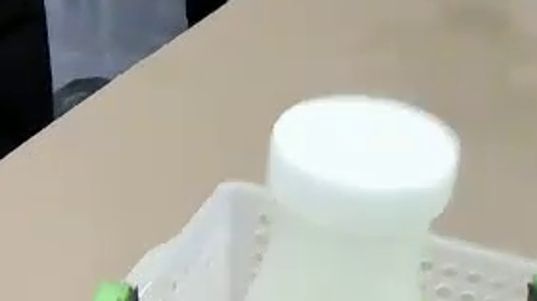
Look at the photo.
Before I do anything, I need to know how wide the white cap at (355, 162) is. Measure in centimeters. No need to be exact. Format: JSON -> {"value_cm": 5}
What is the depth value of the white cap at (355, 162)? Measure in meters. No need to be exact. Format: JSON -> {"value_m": 0.17}
